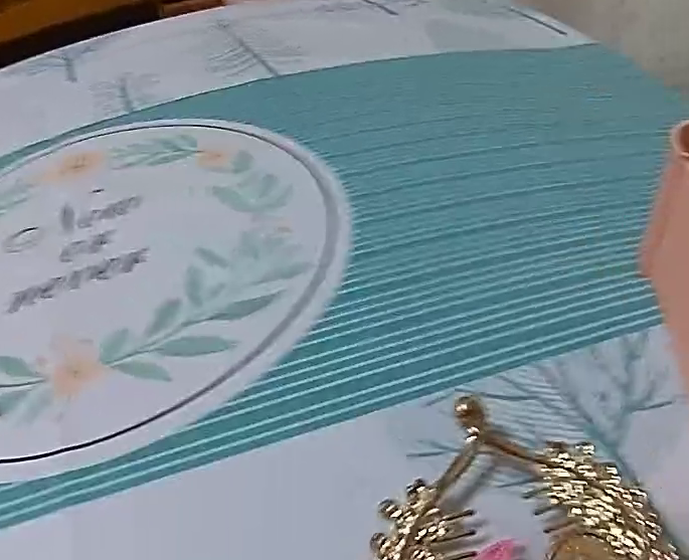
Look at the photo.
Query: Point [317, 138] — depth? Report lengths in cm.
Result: 27.2cm
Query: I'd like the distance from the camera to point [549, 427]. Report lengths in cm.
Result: 15.2cm
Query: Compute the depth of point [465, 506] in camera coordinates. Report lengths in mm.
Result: 135mm
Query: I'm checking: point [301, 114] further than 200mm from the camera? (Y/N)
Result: Y
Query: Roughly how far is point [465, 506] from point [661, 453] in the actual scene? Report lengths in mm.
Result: 58mm
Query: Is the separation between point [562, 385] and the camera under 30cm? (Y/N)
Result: Y
